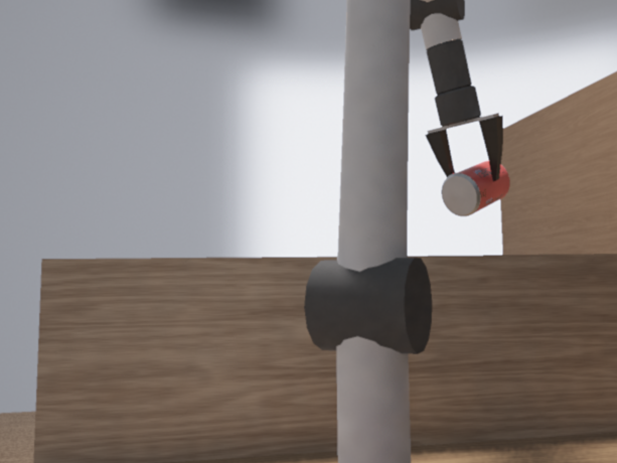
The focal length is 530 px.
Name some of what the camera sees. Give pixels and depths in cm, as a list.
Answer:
- can (473, 189): 81.8 cm

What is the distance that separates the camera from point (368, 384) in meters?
0.40

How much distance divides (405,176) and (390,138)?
0.114 feet

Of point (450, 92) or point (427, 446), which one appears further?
point (450, 92)

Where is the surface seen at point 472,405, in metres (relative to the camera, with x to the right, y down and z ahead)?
(0.205, 0.217, 0.644)

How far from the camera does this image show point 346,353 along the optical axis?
1.357ft

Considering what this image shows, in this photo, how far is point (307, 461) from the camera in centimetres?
59.5

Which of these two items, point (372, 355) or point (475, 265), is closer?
point (372, 355)

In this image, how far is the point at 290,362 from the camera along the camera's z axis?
633 mm

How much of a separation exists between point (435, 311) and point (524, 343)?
4.97 inches

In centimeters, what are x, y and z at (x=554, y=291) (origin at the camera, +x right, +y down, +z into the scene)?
(32.2, 7.9, 66.6)

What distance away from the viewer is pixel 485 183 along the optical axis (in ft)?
2.73

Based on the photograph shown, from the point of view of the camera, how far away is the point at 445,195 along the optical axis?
86.1 centimetres

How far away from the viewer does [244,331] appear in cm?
63.3

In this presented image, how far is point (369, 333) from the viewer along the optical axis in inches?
15.78

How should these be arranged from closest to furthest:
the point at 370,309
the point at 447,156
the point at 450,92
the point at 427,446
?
the point at 370,309, the point at 427,446, the point at 450,92, the point at 447,156

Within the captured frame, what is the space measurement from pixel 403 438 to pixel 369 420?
3.2 centimetres

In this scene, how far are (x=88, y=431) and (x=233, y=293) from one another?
218mm
